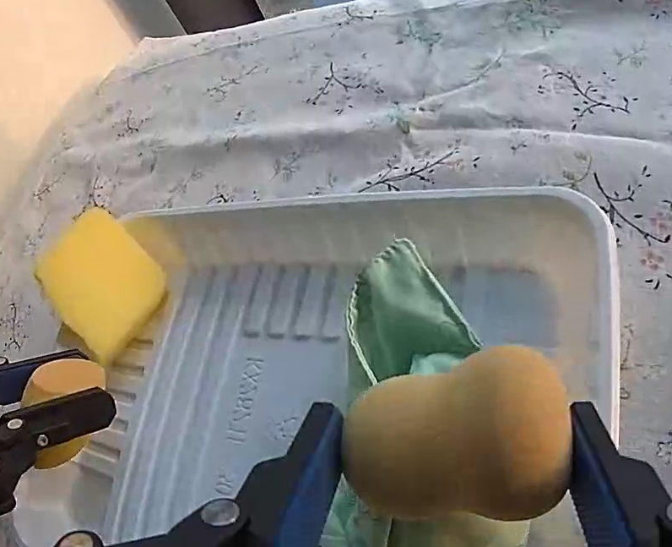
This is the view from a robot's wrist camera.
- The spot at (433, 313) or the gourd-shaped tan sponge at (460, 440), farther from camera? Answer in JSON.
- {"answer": "spot at (433, 313)"}
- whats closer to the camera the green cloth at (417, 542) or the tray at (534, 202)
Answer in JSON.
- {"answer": "green cloth"}
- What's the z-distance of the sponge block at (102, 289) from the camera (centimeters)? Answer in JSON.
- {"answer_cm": 25.6}
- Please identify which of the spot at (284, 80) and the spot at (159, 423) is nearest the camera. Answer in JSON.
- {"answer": "spot at (159, 423)"}
